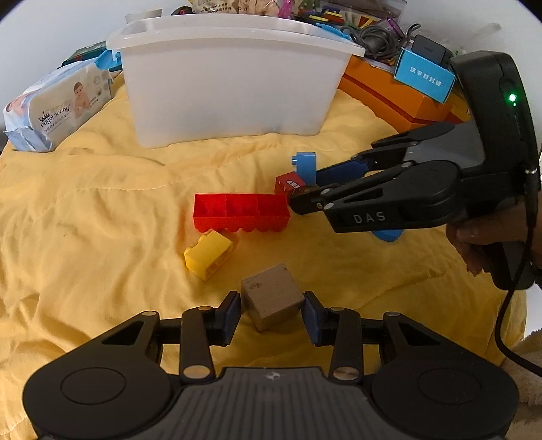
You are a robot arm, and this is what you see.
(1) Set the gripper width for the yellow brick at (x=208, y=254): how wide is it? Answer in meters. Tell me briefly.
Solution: The yellow brick at (x=208, y=254) is approximately 0.024 meters in width.
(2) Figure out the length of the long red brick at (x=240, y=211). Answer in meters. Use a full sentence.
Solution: From one end to the other, the long red brick at (x=240, y=211) is roughly 0.074 meters.
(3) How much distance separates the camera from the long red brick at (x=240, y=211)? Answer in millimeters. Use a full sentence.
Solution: From the lens, the long red brick at (x=240, y=211) is about 187 millimeters away.
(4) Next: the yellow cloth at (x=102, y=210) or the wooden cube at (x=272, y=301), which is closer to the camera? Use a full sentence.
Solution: In the depth comparison of the yellow cloth at (x=102, y=210) and the wooden cube at (x=272, y=301), the closer one is the wooden cube.
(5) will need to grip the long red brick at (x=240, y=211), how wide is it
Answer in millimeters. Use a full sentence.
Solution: The width of the long red brick at (x=240, y=211) is 28 millimeters.
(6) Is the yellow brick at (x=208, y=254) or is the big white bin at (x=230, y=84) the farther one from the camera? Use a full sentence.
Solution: Between the yellow brick at (x=208, y=254) and the big white bin at (x=230, y=84), the more distant from the lens is the big white bin.
